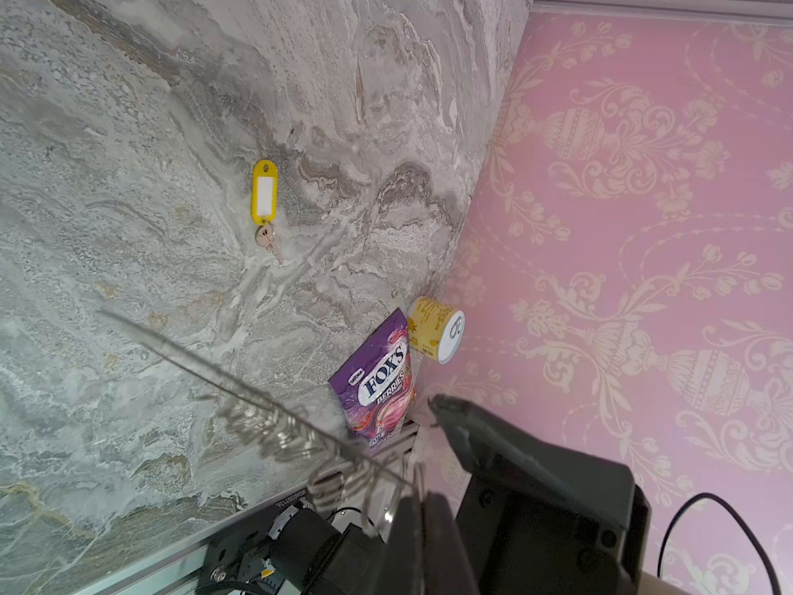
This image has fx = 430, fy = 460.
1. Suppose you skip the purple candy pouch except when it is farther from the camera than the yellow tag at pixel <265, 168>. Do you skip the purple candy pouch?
no
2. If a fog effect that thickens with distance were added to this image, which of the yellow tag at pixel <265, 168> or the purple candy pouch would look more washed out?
the purple candy pouch
